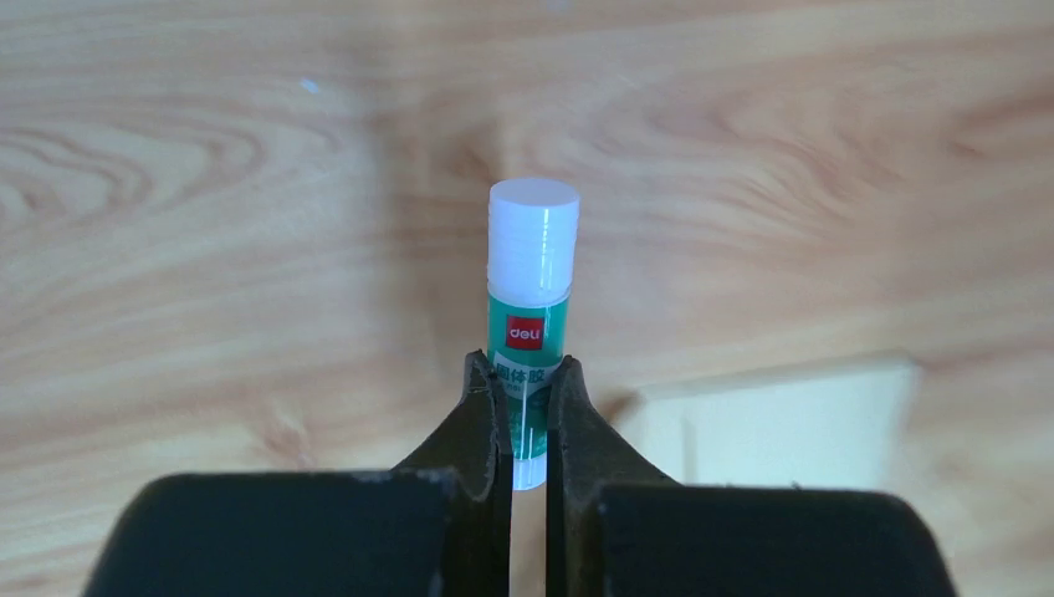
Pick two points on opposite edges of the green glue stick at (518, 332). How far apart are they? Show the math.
Physical size ≈ 1.7 cm
Edge pixels: (488, 330), (563, 337)
Size in pixels = √((563 − 488)² + (337 − 330)²) = 75 px
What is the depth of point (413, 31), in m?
0.128
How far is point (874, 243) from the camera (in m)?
0.178
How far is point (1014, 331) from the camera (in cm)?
20.8
